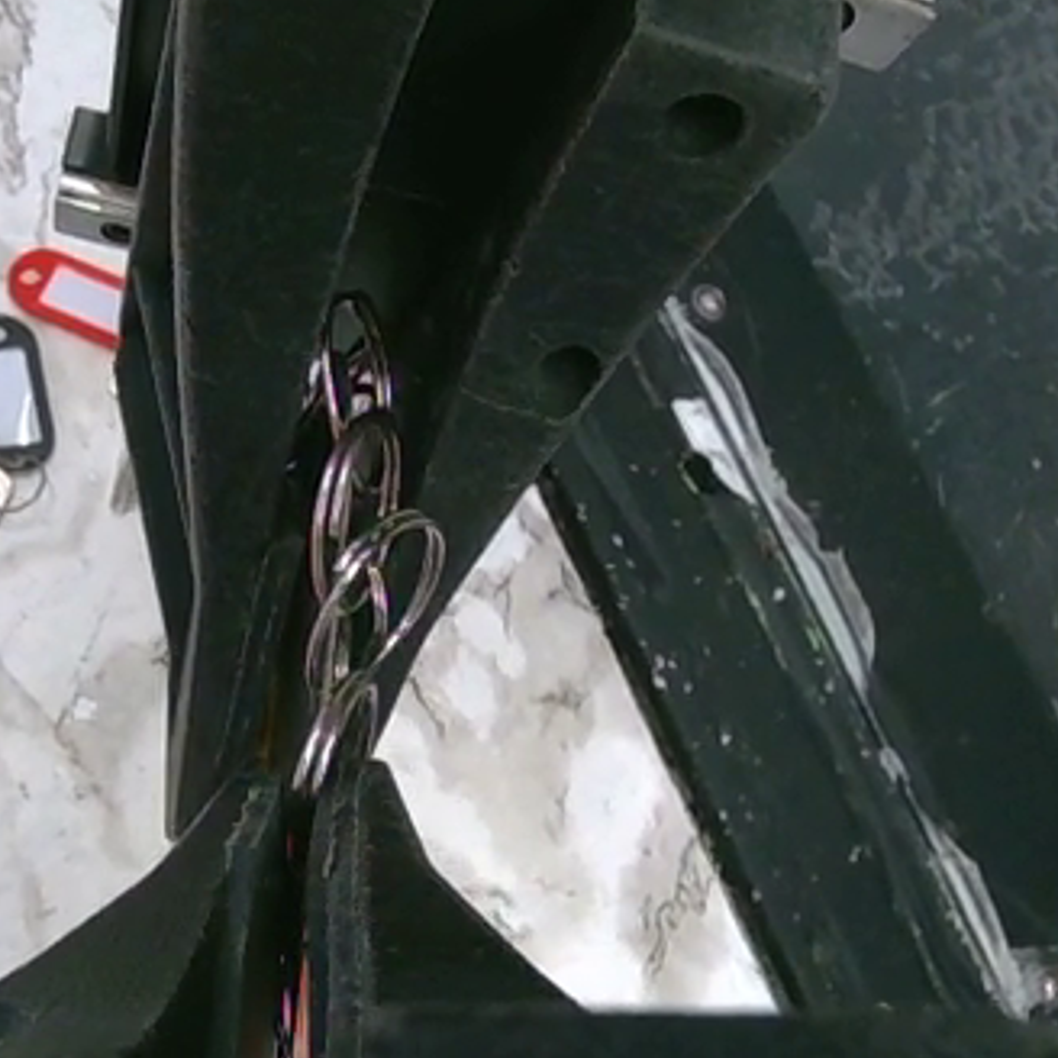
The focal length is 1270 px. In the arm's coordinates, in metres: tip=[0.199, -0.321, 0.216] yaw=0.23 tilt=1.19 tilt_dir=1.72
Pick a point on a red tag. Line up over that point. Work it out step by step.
Red tag: at (53, 288)
Going straight down, the gripper lands at: (188, 929)
Offset right in the picture ≈ -0.046 m
Offset up in the picture ≈ 0.181 m
Picture right, in the arm's axes = (cos(yaw), sin(yaw)) = (cos(0.23), sin(0.23)) = (0.974, 0.228)
Picture up, in the arm's axes = (-sin(yaw), cos(yaw)) = (-0.228, 0.974)
Move = offset right × picture right + offset up × picture up = -0.046 × (0.974, 0.228) + 0.181 × (-0.228, 0.974) = (-0.086, 0.166) m
Target = tip + move = (0.199, -0.321) + (-0.086, 0.166) = (0.113, -0.155) m
Distance to move = √((-0.086)² + 0.166²) = 0.187 m
Lined up before the move (within 0.02 m)? 0.187 ≥ 0.02, so no
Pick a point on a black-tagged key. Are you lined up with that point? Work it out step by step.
Black-tagged key: at (4, 359)
Going straight down, the gripper lands at: (188, 929)
Offset right in the picture ≈ -0.058 m
Offset up in the picture ≈ 0.157 m
Picture right, in the arm's axes = (cos(yaw), sin(yaw)) = (cos(0.23), sin(0.23)) = (0.974, 0.228)
Picture up, in the arm's axes = (-sin(yaw), cos(yaw)) = (-0.228, 0.974)
Move = offset right × picture right + offset up × picture up = -0.058 × (0.974, 0.228) + 0.157 × (-0.228, 0.974) = (-0.092, 0.140) m
Target = tip + move = (0.199, -0.321) + (-0.092, 0.140) = (0.107, -0.181) m
Distance to move = √((-0.092)² + 0.140²) = 0.168 m
Lined up (within 0.02 m)? 0.168 ≥ 0.02, so no
